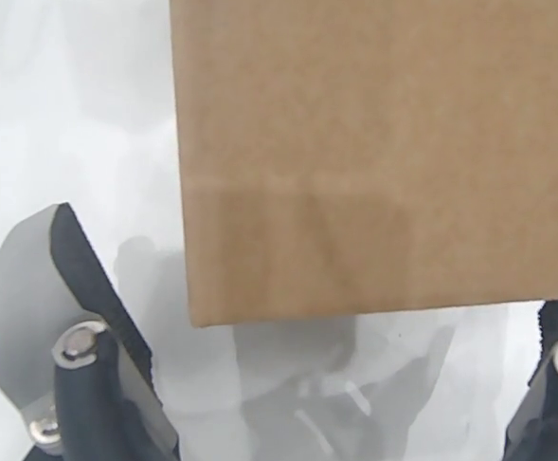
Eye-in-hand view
How far away from the viewer does the surface at (323, 202) sit, in inches? Tell me briefly.
Somewhere near 2.7 inches.

Where along the depth axis is the carton at (405, 70), counting from the camera, in inches? Answer in a sentence.
The carton at (405, 70) sits about 2.7 inches away.

Distance of the surface at (135, 217) relative to the carton at (405, 70), in inches? Answer in a sentence.
I'd say 4.3 inches.

What's the camera's distance to the surface at (135, 217), in inches? Answer in a sentence.
Its depth is about 6.0 inches.

Can you tell how far the surface at (416, 121) is from the camera, in inches? Tell me briefly.
About 2.7 inches from the camera.

Depth of the surface at (513, 31) from the viewer, in inches? Answer in a sentence.
It's roughly 2.7 inches from the lens.

What distance separates the surface at (347, 173) from the camera, in inches? Tell me briefly.
About 2.7 inches.

Quick one: depth of the surface at (46, 89), in inches? Tell me briefly.
Approximately 6.5 inches.

